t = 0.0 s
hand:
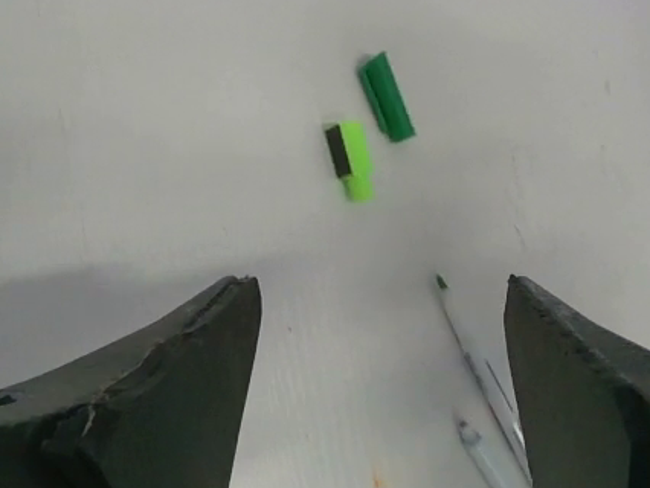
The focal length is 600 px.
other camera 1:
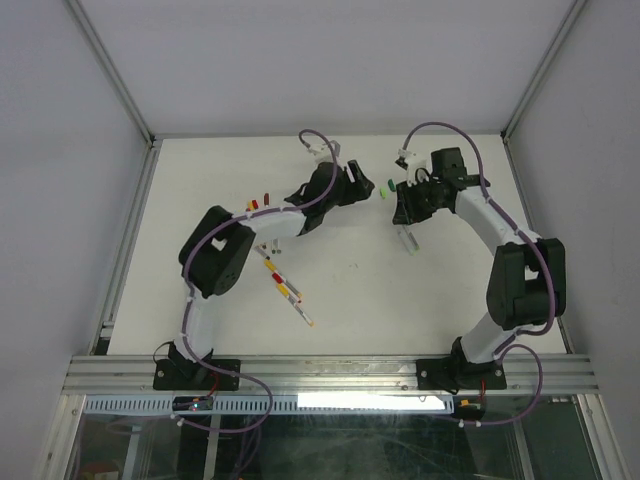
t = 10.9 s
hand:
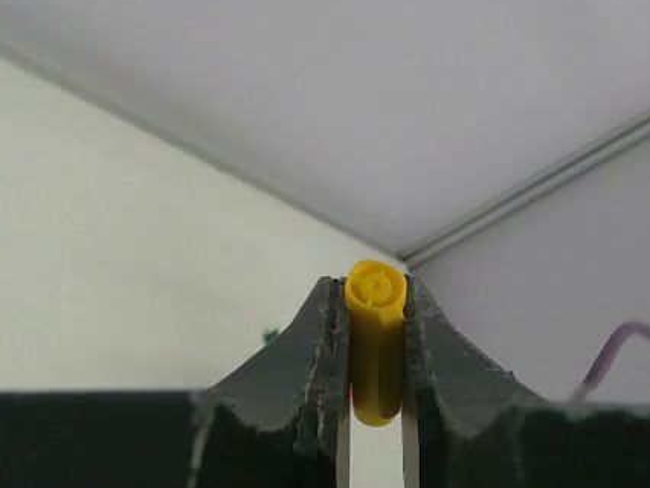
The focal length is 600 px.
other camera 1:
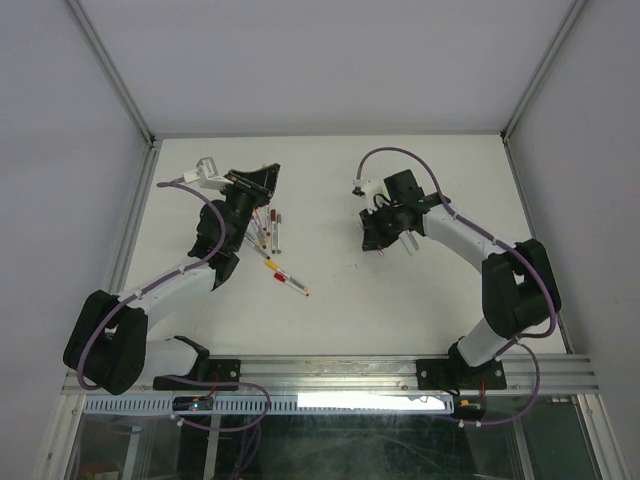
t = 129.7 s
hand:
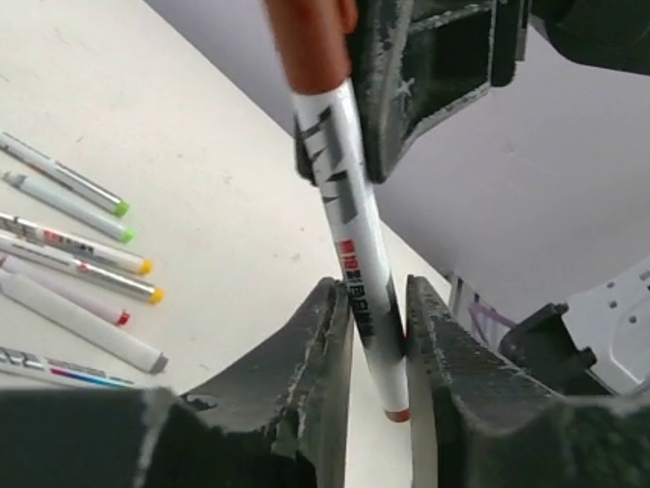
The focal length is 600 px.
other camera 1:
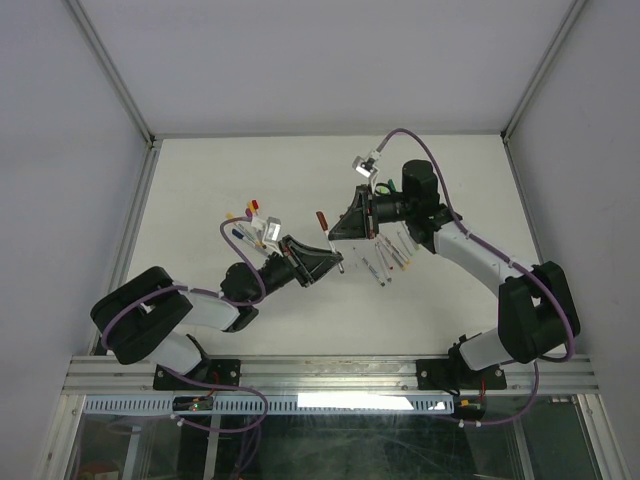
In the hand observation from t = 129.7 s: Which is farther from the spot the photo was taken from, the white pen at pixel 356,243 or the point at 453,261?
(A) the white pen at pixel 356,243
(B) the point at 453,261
B
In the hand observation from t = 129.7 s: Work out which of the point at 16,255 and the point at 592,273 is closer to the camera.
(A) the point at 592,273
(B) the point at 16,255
B
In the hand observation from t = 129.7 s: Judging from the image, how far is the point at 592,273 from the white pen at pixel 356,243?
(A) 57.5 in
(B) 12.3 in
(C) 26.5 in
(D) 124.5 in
C
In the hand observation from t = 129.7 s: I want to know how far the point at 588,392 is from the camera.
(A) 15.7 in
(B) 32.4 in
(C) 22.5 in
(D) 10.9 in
A
